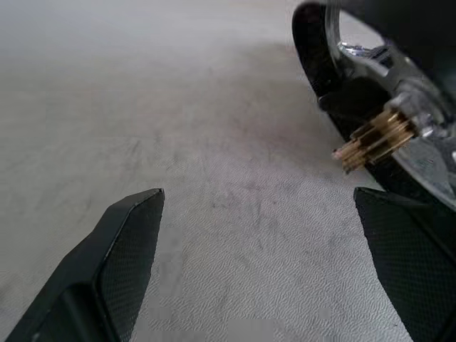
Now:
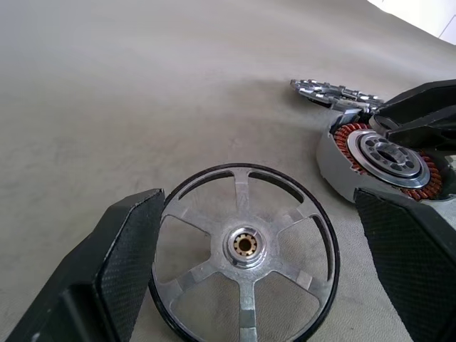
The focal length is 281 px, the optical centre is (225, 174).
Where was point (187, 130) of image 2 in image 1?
[196, 93]
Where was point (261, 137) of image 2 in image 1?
[282, 102]
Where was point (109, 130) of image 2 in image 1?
[109, 91]
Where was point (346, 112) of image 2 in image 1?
moved
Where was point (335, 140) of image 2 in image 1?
moved
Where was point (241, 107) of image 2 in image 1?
[259, 71]
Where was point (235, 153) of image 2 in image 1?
[251, 118]
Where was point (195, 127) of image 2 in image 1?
[206, 90]
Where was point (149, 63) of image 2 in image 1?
[159, 26]
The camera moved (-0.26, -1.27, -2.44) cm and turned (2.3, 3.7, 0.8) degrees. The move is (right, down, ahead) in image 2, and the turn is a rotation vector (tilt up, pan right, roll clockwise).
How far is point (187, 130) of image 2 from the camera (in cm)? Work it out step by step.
Match in image 1: (196, 93)
Lens distortion: small
Without the rotation = (196, 93) rotated by (-2.3, -3.7, -0.8) degrees = (177, 105)
Shift in y = 105 - 130 = -25 px
Pixels from centre = 105 - 174 = -69 px
Depth = (focal length × move down - pixels from centre × move ahead) / shift = (281 × (-1.27) - (-69) × (-2.44)) / (-25) = (-356.87 - 168.36) / (-25) = -525.23 / (-25) = 21.0 cm
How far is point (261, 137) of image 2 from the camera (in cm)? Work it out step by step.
Match in image 1: (282, 102)
Lens distortion: small
Without the rotation = (282, 102) rotated by (-2.3, -3.7, -0.8) degrees = (262, 114)
Shift in y = 114 - 137 = -23 px
Pixels from centre = 114 - 174 = -60 px
Depth = (focal length × move down - pixels from centre × move ahead) / shift = (281 × (-1.27) - (-60) × (-2.44)) / (-23) = (-356.87 - 146.4) / (-23) = -503.27 / (-23) = 21.9 cm
